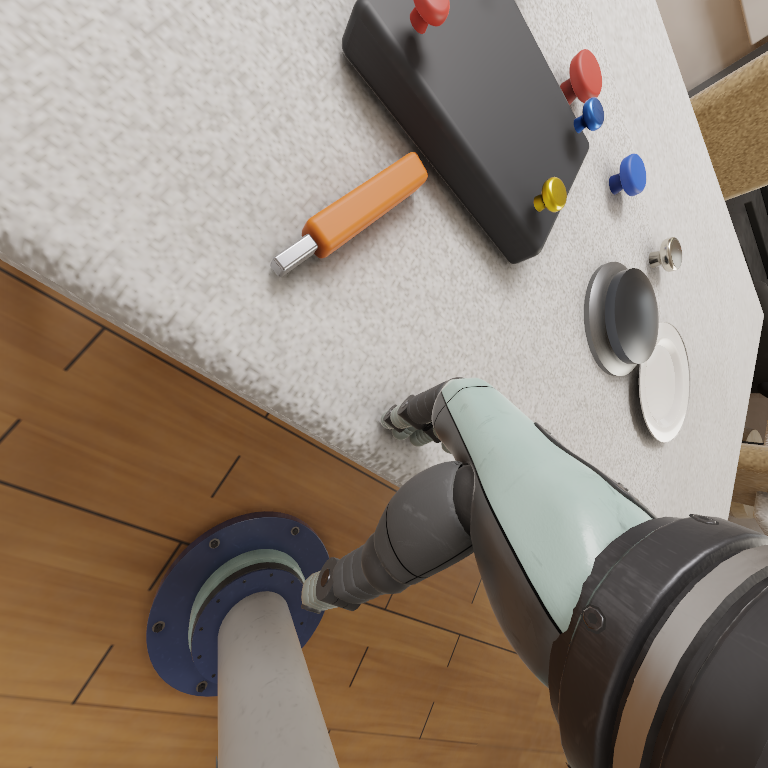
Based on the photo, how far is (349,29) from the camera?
197 millimetres

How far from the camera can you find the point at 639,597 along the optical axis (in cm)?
4.9

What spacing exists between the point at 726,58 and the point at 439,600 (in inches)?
152.86

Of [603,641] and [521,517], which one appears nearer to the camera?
[603,641]

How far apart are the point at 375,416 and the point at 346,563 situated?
11.4cm

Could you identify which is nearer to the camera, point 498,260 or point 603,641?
point 603,641

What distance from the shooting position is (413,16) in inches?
7.51

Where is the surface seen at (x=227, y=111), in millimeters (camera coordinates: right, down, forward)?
(-93, -162, 178)

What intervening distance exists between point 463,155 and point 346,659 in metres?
1.41

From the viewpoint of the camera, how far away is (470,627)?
52.34 inches

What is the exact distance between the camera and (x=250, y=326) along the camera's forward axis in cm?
18.4

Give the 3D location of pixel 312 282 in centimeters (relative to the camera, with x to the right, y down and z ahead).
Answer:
(-4.8, -6.9, 20.3)

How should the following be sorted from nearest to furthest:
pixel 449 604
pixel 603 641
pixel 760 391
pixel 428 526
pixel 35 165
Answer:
pixel 603 641, pixel 428 526, pixel 35 165, pixel 449 604, pixel 760 391

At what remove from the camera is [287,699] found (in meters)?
0.52

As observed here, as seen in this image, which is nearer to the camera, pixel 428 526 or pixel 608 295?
pixel 428 526

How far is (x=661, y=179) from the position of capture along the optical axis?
475mm

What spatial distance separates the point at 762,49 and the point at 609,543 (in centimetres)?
372.2

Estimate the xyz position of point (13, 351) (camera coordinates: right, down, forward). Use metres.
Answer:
(-0.823, -0.072, 0.665)

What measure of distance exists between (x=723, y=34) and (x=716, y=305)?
3.03 m

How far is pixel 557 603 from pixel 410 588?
4.437 feet

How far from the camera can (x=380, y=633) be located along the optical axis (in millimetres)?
1110

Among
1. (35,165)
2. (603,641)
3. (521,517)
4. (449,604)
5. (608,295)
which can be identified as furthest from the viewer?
(449,604)

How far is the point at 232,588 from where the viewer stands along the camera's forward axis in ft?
2.46
